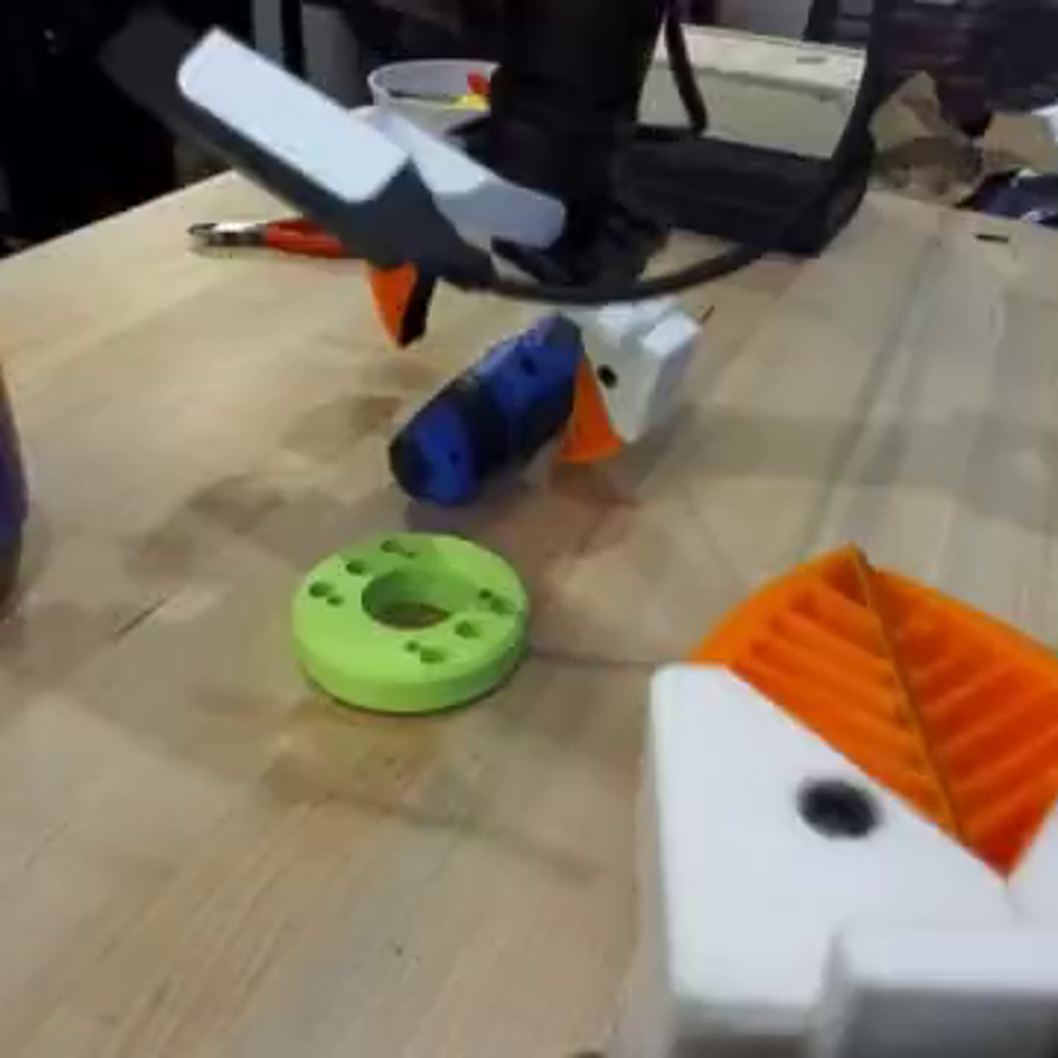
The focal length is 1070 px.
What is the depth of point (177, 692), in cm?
38.9
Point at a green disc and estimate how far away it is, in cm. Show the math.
Location: (415, 601)
Endpoints: (295, 624), (527, 624)
Size in the image = 527 − 295 = 232 px
True size ≈ 8.5 cm
Depth = focal length × true size / size in the image = 1070 × 8.5 / 232 = 39.2 cm
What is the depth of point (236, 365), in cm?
59.3
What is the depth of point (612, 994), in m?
0.306
